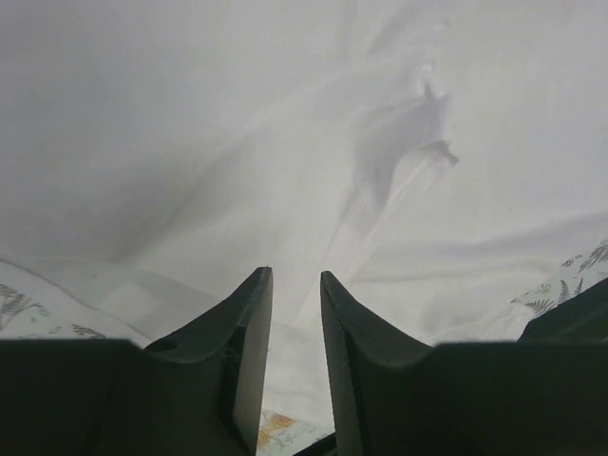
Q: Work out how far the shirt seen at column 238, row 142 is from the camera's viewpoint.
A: about 17 cm
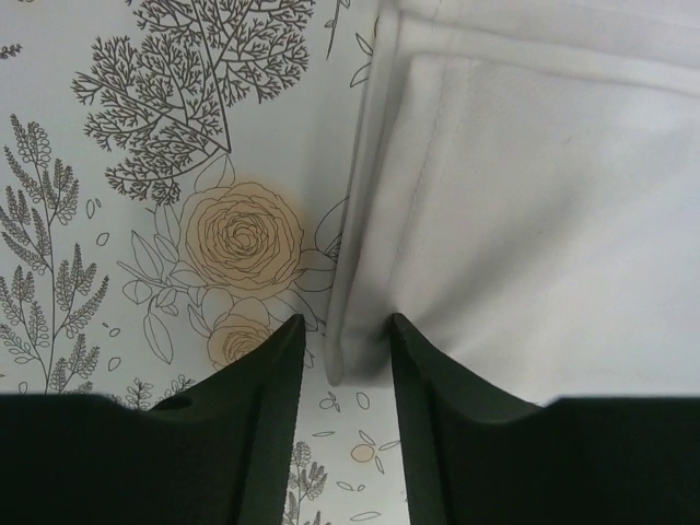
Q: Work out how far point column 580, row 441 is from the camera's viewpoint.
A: about 3 cm
